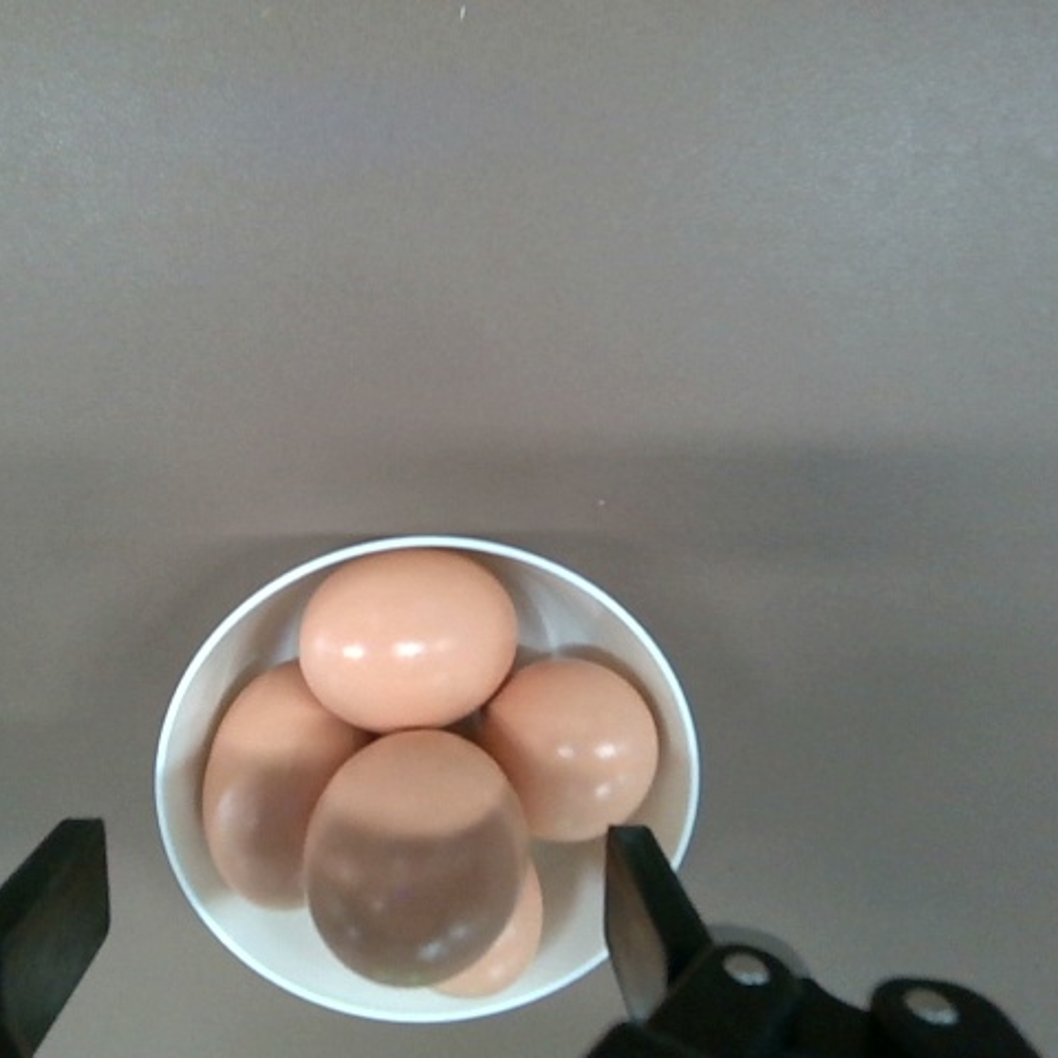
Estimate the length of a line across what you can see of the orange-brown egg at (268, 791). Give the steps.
Physical span ≈ 4.8 cm
Endpoints: (230, 884), (310, 693)
Span in the image = √((310 - 230)² + (884 - 693)²) = 207 px
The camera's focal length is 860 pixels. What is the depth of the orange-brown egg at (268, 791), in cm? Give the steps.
Distance from the camera = focal length · physical span / span in the image = 860 · 4.8 / 207 = 19.9 cm
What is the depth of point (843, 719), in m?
0.238
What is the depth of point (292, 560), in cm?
22.1
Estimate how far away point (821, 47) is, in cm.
19.3
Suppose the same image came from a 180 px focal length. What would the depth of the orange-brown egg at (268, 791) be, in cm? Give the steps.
Distance from the camera = focal length · physical span / span in the image = 180 · 4.8 / 207 = 4.2 cm
